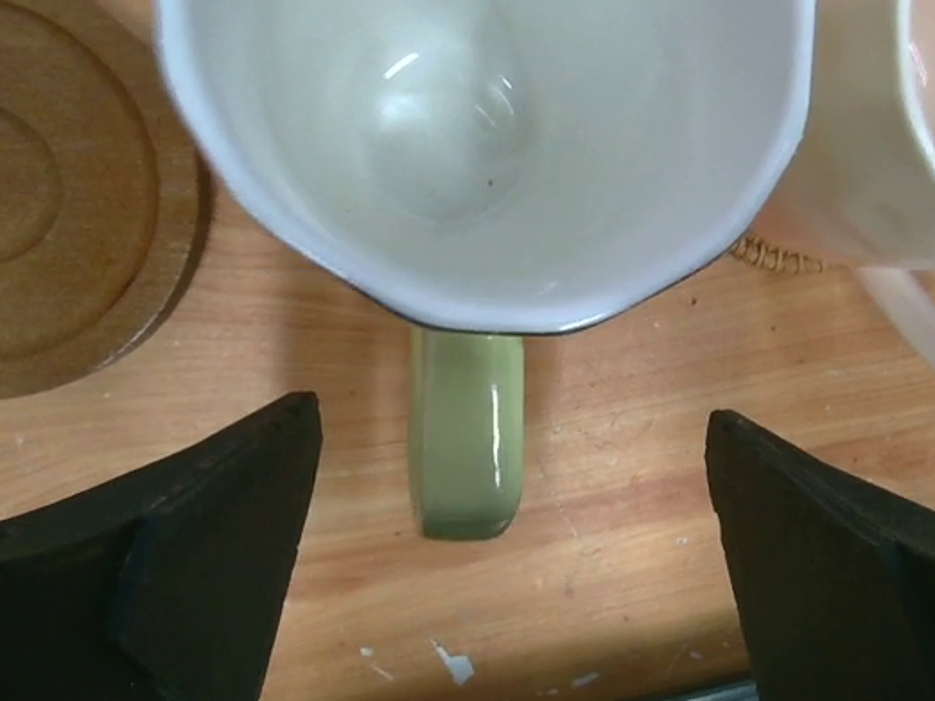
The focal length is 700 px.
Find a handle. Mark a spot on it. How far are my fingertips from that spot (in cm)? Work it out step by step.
Where the fingertips would meet: pixel (510, 420), depth ≈ 14.9 cm
Handle: pixel (463, 434), depth ≈ 10.1 cm
Ahead = object depth - fingertip depth = 10.1 - 14.9 = -4.8 cm
Right of the fingertips ≈ -0.6 cm
Down from the fingertips ≈ -0.4 cm
Straight-line distance = sqrt(ahead^2 + right^2 + down^2) = sqrt((-4.8)^2 + (-0.6)^2 + (-0.4)^2) = 4.9 cm
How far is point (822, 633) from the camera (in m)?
0.091
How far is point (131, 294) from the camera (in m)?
0.181
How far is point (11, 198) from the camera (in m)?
0.179
